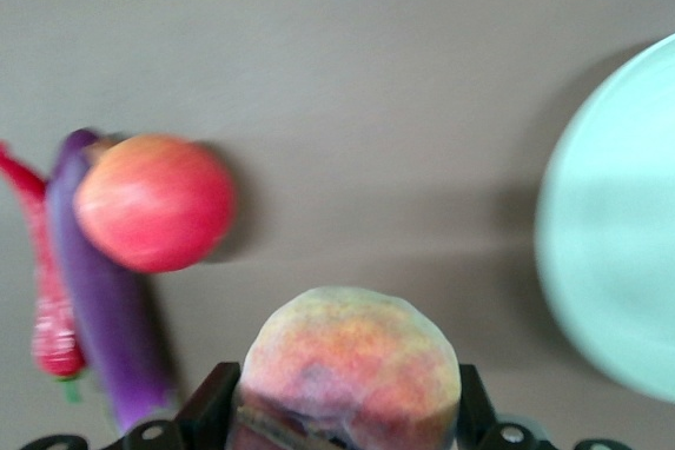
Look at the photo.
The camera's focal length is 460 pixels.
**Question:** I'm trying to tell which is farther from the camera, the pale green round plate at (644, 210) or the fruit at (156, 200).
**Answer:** pale green round plate

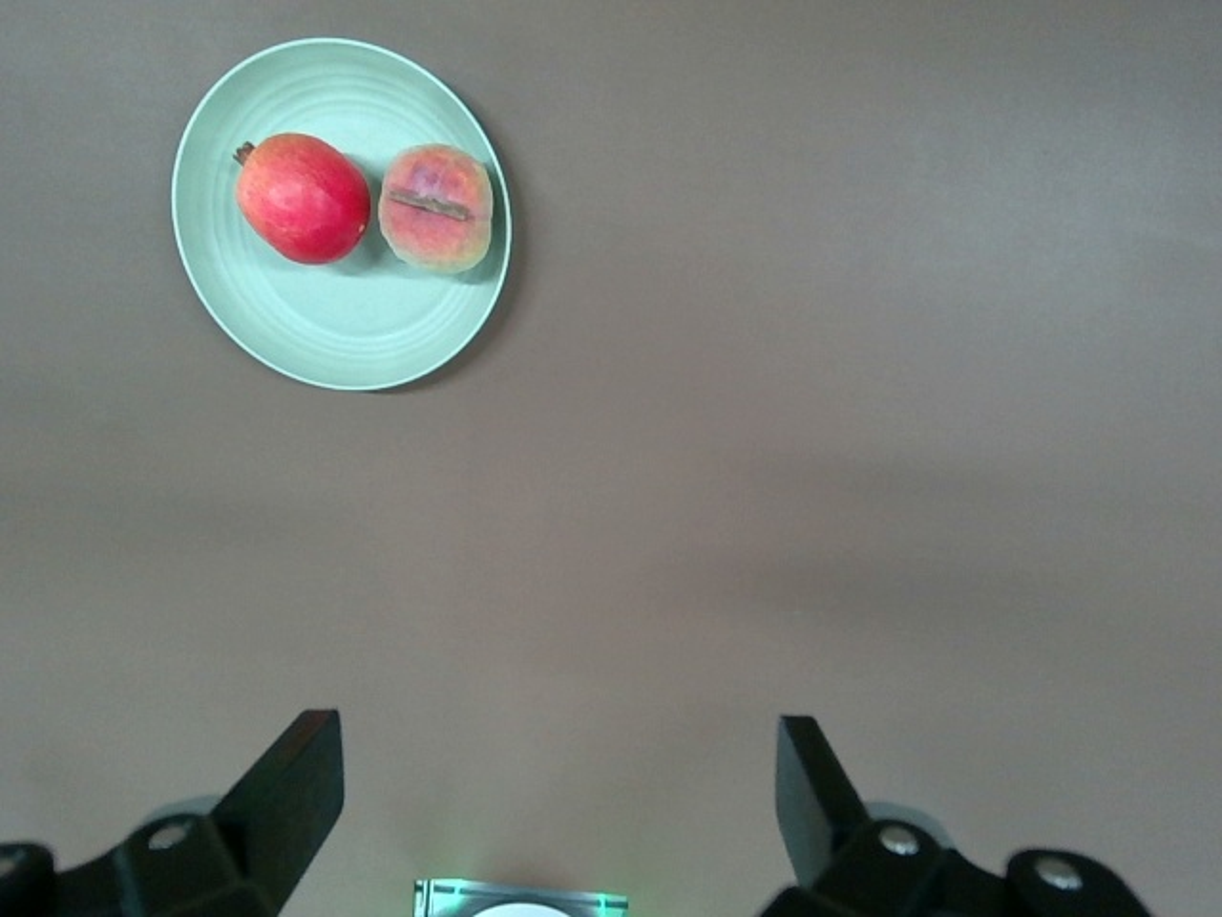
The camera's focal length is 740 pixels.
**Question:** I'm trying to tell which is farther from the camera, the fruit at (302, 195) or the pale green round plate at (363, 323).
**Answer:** pale green round plate

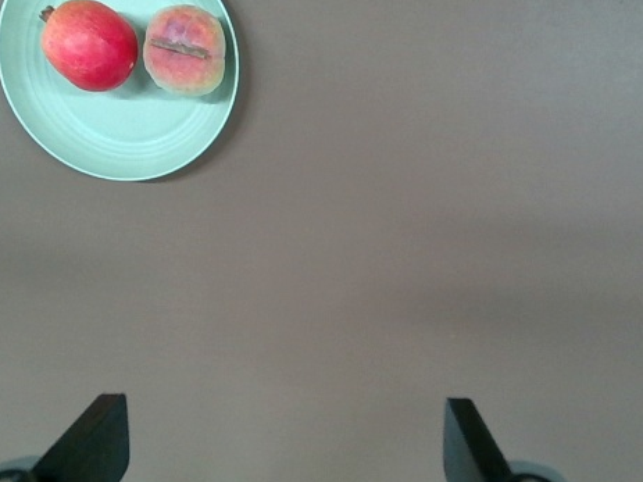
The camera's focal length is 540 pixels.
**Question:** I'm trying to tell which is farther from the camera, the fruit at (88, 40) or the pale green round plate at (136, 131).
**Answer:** pale green round plate

